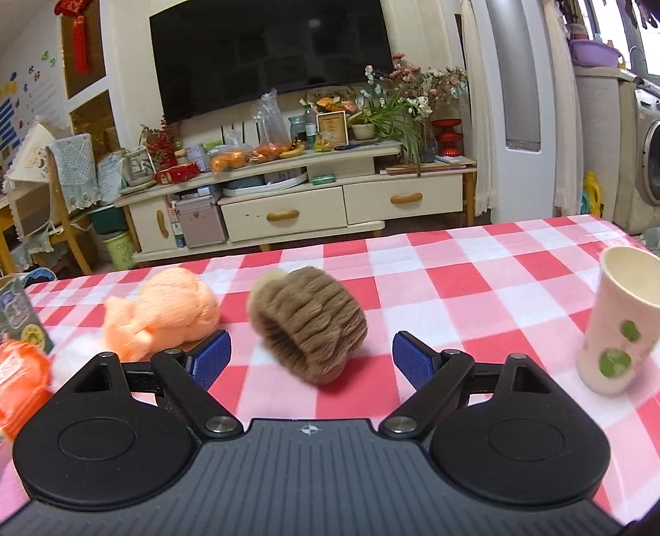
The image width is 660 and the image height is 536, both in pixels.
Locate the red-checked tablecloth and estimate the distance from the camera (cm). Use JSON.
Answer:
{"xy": [474, 284], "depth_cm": 26.1}

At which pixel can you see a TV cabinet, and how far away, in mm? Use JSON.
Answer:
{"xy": [297, 205], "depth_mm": 1266}

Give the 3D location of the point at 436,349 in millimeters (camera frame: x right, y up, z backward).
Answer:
(88, -65, -203)

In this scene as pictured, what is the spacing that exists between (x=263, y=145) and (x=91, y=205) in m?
1.13

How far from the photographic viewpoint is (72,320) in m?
0.32

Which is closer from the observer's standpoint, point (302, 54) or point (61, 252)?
point (302, 54)

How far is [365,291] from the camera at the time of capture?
11.31 inches

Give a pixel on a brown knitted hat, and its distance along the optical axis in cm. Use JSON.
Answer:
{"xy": [309, 320], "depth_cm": 17.8}

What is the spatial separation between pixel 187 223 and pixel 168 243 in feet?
0.61

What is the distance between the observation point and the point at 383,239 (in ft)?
1.25

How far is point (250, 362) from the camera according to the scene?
0.23 metres

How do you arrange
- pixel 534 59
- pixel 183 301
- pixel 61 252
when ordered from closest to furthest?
pixel 183 301, pixel 534 59, pixel 61 252

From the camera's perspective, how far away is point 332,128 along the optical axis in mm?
1244

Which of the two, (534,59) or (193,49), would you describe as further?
(193,49)

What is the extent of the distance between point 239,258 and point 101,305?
0.690 ft

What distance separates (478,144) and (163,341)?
1.32 metres

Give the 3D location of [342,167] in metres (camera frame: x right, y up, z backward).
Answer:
(0.119, 0.380, -1.239)

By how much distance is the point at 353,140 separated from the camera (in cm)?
127.0

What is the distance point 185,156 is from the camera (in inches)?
54.34

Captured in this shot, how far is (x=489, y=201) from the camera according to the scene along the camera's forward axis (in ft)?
3.84
